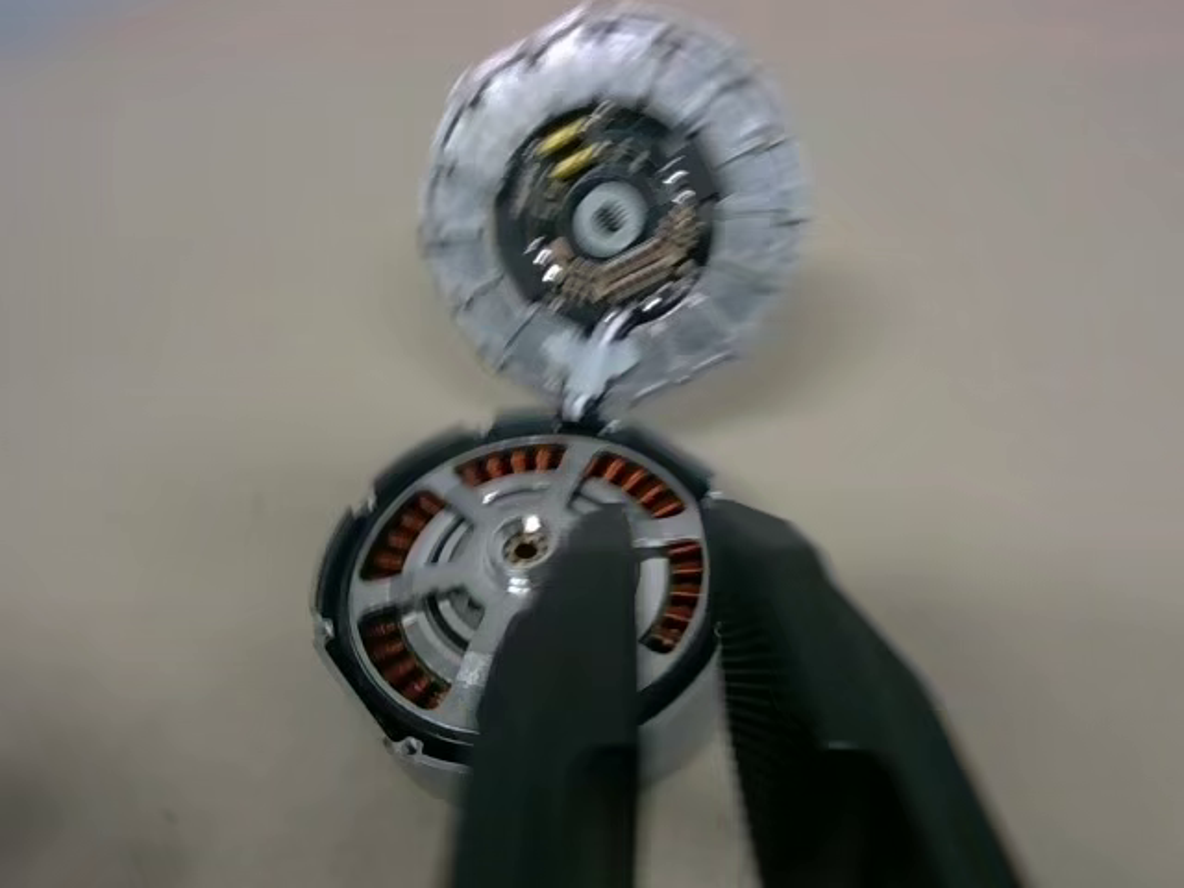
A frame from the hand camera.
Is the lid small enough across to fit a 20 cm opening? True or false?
True
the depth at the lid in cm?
17.5 cm
